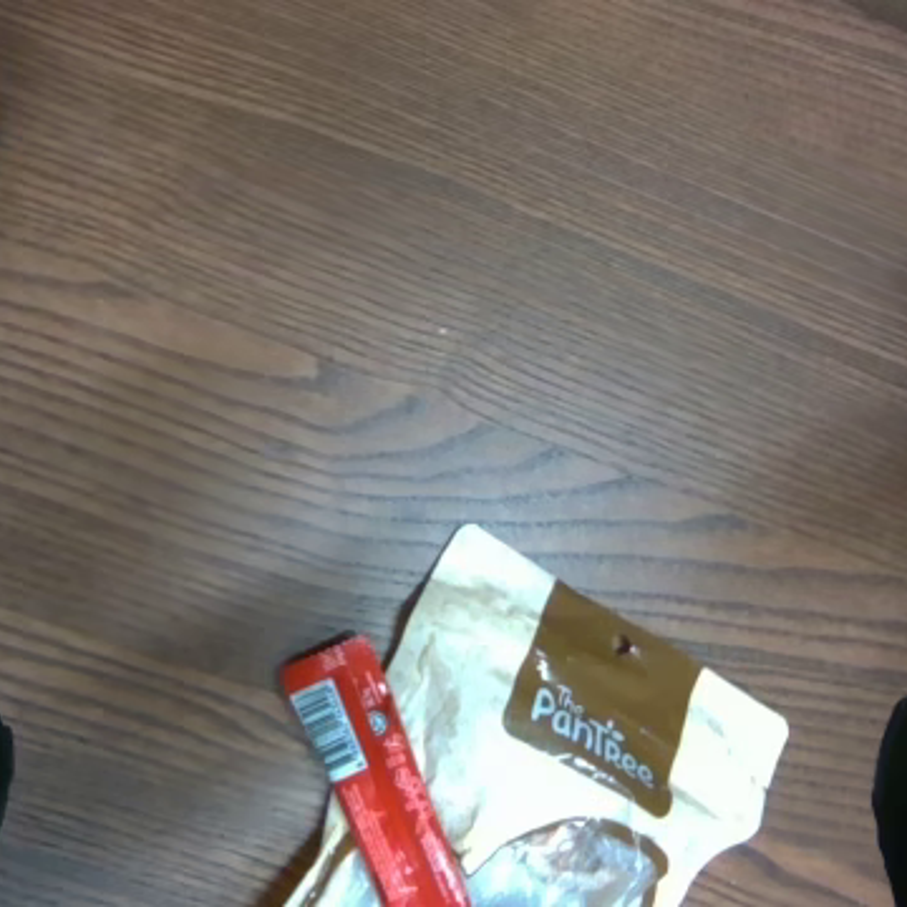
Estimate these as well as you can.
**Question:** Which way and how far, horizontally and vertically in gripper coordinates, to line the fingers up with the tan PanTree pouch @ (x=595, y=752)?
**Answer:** right by 5.8 cm, down by 14.6 cm

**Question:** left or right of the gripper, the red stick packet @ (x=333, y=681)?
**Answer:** left

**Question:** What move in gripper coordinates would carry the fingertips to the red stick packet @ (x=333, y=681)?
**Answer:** left by 3.3 cm, down by 12.2 cm, forward by 14.9 cm

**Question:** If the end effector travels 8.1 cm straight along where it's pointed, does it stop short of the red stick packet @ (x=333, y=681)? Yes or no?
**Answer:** yes

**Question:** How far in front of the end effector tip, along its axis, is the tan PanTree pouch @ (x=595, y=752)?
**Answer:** around 14.0 cm

